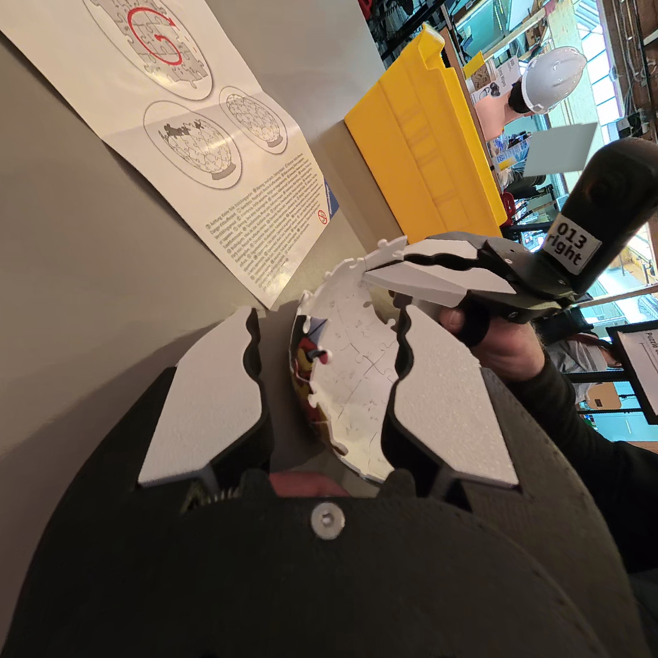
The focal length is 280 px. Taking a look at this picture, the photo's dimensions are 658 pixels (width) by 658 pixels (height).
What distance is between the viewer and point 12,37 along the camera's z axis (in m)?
0.103

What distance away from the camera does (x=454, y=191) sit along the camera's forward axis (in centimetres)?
30.9

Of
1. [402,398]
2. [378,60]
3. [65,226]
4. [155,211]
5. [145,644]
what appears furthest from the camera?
[378,60]

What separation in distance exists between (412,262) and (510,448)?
146 mm

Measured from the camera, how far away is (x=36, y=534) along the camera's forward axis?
0.259 feet

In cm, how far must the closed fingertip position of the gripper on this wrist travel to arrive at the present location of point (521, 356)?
19.1

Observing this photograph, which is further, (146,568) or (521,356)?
(521,356)

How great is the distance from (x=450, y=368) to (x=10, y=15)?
20.6 cm

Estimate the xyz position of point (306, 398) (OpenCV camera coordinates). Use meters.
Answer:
(-0.010, 0.032, 0.128)

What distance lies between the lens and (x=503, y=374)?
25.2 cm

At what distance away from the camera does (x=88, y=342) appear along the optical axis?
98mm

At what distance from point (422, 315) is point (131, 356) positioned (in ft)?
0.382

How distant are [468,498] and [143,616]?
0.057 metres

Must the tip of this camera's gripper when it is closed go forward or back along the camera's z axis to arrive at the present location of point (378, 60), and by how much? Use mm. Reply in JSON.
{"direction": "forward", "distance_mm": 352}

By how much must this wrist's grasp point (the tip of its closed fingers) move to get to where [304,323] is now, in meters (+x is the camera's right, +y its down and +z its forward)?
(-0.012, 0.008, -0.010)

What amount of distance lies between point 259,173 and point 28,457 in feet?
0.596

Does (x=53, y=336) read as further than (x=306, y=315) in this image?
No

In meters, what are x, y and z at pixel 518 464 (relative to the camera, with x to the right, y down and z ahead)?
(0.042, 0.030, 0.061)

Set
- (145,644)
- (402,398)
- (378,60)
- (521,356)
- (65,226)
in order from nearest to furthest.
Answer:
(145,644) < (402,398) < (65,226) < (521,356) < (378,60)

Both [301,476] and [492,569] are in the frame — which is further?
[301,476]

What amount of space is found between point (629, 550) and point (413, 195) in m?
0.454

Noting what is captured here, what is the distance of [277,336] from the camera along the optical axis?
165 mm

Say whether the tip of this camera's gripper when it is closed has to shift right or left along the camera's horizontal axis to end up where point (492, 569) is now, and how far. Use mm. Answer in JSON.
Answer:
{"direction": "right", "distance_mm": 25}

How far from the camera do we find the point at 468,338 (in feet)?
0.675

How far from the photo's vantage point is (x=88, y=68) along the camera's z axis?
0.121 m

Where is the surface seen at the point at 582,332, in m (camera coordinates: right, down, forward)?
(1.769, 0.023, 1.929)

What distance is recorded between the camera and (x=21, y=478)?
7.9cm
